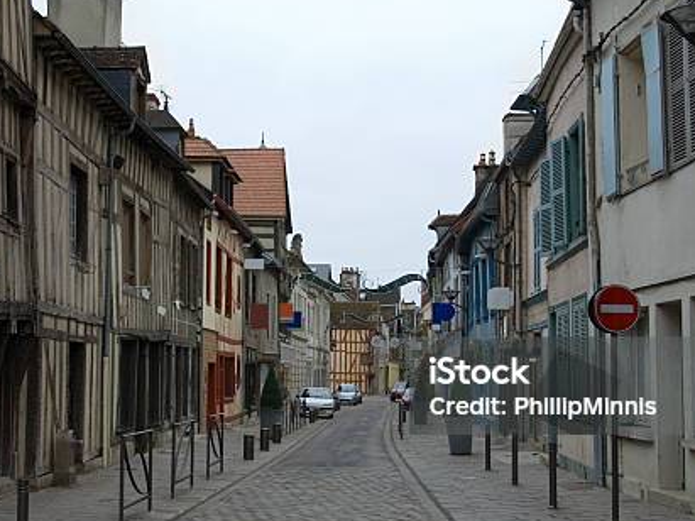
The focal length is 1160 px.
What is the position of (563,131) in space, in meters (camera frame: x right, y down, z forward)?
(3.52, -2.10, 19.06)

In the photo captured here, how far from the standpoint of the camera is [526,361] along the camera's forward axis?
2461 cm

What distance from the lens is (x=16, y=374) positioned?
14.4m

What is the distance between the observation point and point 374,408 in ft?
208

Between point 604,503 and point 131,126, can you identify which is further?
point 131,126

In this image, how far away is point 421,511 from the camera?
1389cm

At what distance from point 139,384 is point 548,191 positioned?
27.7 ft

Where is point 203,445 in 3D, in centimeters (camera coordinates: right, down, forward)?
(-320, 412, 2579)

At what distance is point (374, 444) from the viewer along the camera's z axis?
96.3ft

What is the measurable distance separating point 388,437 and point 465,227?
711cm

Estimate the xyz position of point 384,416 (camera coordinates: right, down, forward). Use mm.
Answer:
(1578, 6645, 49442)

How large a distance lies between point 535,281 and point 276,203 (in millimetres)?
23668

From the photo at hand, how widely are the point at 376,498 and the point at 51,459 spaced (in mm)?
4485

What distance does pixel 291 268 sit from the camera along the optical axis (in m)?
52.2

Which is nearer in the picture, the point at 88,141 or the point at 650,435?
the point at 650,435

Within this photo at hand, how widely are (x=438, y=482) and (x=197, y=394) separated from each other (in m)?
12.4

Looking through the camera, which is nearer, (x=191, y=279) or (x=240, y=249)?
(x=191, y=279)

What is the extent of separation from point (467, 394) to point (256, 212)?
1851 cm

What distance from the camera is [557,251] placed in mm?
20138

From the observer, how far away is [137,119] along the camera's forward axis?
19.8m

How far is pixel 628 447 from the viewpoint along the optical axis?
15.0 meters

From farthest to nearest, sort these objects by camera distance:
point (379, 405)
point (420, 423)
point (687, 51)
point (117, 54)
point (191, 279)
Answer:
point (379, 405) → point (420, 423) → point (191, 279) → point (117, 54) → point (687, 51)

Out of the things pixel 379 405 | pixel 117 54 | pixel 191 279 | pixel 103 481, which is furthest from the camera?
pixel 379 405
